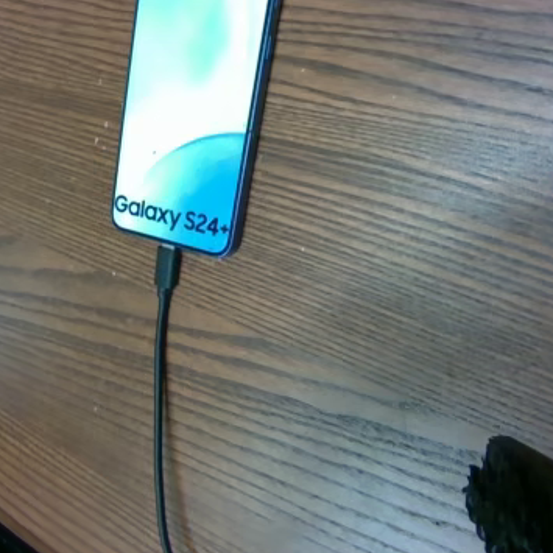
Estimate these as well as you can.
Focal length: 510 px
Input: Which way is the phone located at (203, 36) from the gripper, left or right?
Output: left
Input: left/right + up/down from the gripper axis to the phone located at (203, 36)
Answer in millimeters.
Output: left by 17 mm, then up by 75 mm
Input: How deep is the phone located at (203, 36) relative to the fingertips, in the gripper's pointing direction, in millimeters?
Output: roughly 181 mm
